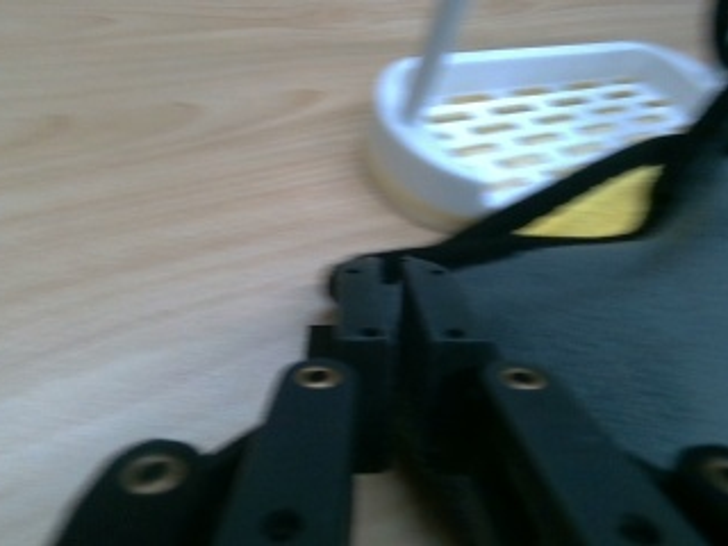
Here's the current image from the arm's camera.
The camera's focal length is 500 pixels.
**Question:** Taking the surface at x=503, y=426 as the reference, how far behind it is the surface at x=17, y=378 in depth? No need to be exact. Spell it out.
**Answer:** Four centimetres.

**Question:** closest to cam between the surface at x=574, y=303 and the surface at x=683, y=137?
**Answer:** The surface at x=574, y=303.

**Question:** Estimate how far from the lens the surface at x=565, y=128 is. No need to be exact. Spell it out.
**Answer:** Twenty centimetres.

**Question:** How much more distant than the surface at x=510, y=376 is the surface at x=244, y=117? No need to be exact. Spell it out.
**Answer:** Eleven centimetres.

